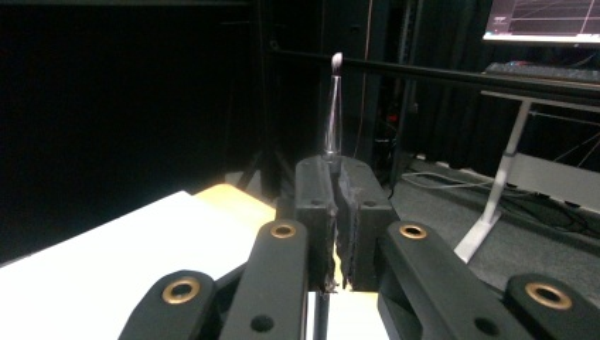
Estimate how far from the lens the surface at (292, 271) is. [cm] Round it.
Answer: It's 6 cm away.
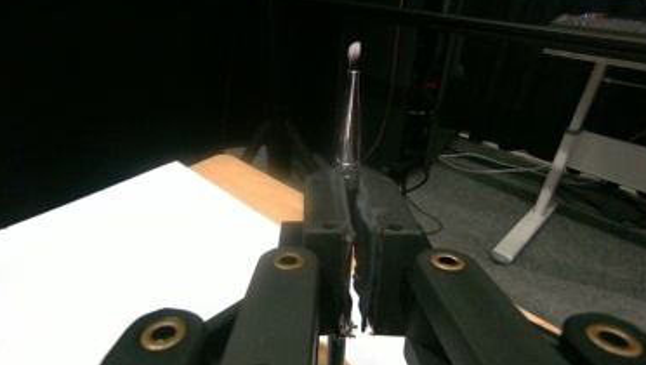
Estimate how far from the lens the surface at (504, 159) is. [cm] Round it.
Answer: It's 205 cm away.
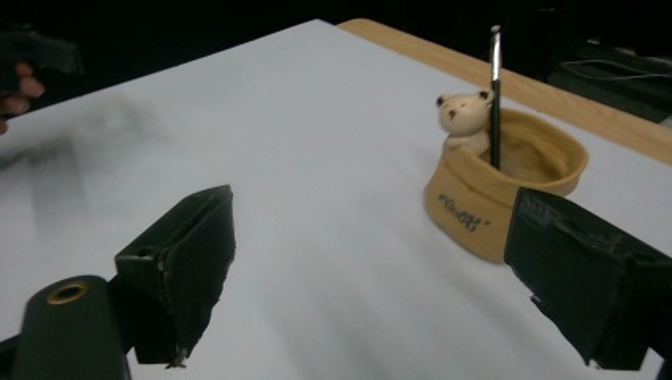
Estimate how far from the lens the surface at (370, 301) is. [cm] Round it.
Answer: It's 22 cm away.
